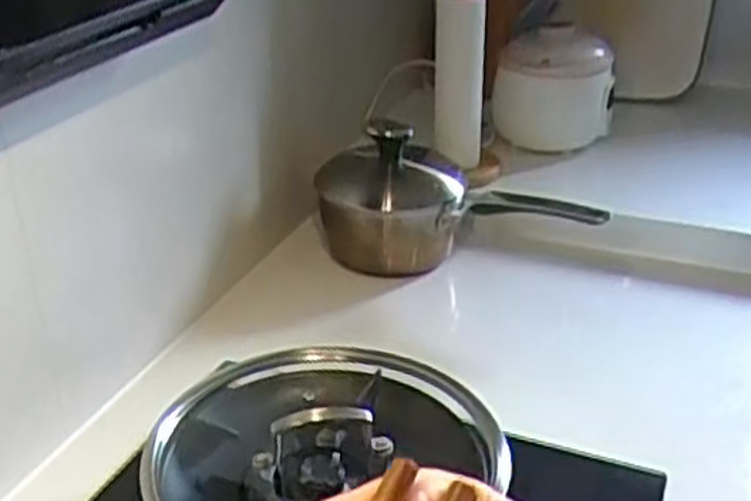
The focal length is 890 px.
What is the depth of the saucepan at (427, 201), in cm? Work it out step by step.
Edges: (366, 121), (602, 223)
Physical size ≈ 30.7 cm
Size in pixels = √((602 - 366)² + (223 - 121)²) = 257 px
Depth = focal length × physical size / size in pixels = 890 × 30.7 / 257 = 106.3 cm
